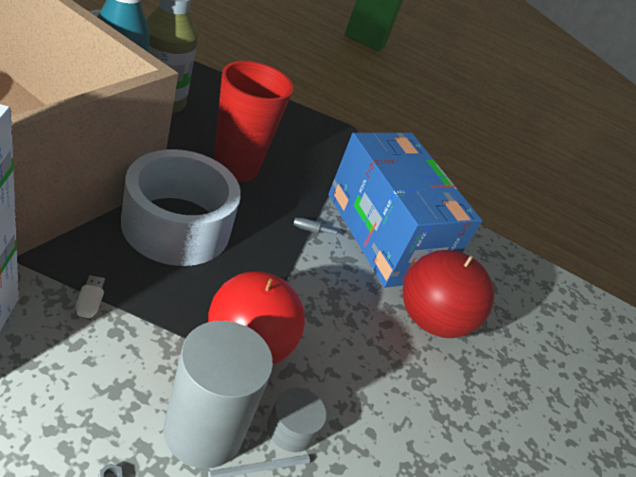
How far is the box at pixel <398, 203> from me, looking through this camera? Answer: 542 millimetres
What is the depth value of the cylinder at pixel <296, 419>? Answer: 420 millimetres
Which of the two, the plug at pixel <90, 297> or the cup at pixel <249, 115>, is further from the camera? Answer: the cup
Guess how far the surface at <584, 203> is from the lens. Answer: 2224 millimetres
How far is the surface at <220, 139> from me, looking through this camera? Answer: 595 millimetres
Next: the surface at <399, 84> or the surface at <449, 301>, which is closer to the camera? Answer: the surface at <449, 301>
